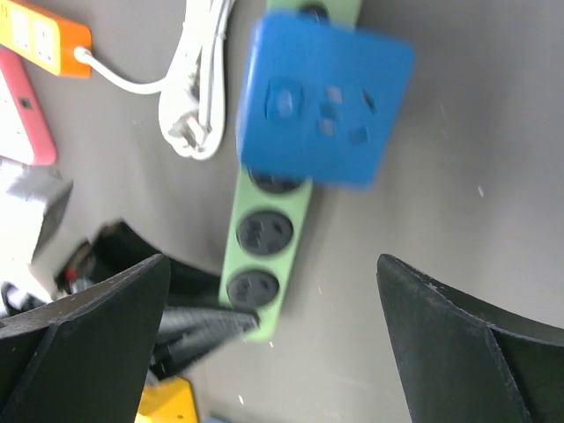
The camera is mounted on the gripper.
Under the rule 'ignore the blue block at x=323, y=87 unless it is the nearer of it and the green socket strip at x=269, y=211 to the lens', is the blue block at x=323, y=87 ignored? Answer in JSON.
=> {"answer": "no"}
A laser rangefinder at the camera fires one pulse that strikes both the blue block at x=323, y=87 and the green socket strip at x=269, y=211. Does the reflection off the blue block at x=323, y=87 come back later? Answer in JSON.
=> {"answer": "no"}
